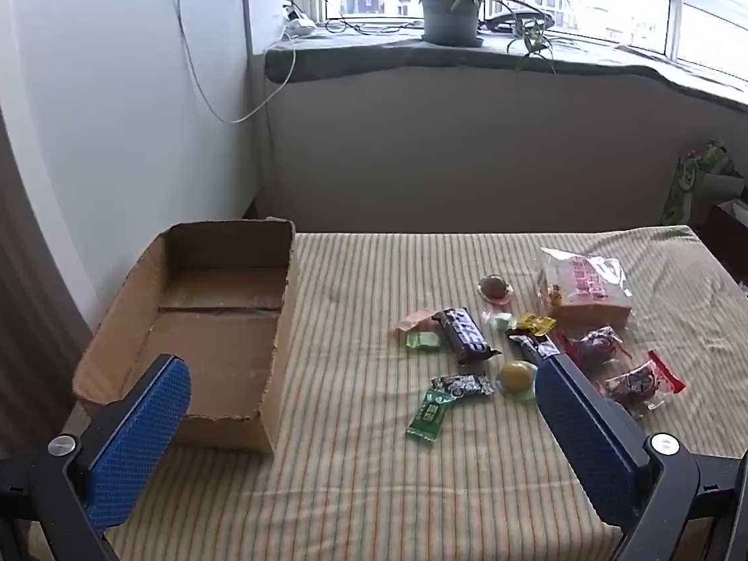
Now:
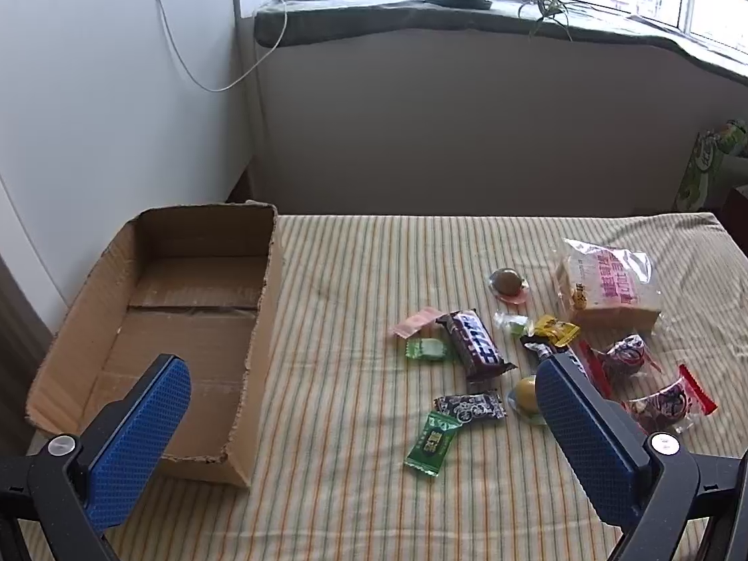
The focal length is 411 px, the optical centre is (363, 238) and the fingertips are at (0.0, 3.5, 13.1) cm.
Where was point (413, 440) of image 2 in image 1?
[413, 413]
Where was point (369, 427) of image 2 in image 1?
[376, 403]
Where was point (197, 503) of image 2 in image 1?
[225, 468]
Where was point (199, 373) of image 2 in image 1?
[224, 364]
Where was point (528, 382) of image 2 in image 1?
[512, 366]
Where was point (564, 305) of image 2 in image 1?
[543, 303]
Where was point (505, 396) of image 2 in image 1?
[492, 378]
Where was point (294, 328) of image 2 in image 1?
[309, 325]
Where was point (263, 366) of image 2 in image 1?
[284, 354]
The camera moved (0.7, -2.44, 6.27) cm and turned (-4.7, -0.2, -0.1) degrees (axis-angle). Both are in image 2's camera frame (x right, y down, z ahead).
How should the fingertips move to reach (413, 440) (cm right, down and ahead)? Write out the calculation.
Match in image 1: (413, 413)
Lens distortion: too large to triangulate
Depth ~ 26.3 cm
Right of the camera ~ 3.5 cm
Down from the camera ~ 14.2 cm
Offset = (right, down, depth) - fingertips = (3.5, 14.2, 26.3) - (0.0, 3.5, 13.1) = (3.5, 10.7, 13.2) cm
Between the fingers? no
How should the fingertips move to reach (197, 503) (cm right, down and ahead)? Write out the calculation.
Match in image 1: (225, 468)
Lens distortion: too large to triangulate
Depth ~ 21.9 cm
Right of the camera ~ -11.3 cm
Down from the camera ~ 17.9 cm
Offset = (right, down, depth) - fingertips = (-11.3, 17.9, 21.9) - (0.0, 3.5, 13.1) = (-11.3, 14.4, 8.8) cm
Between the fingers? no
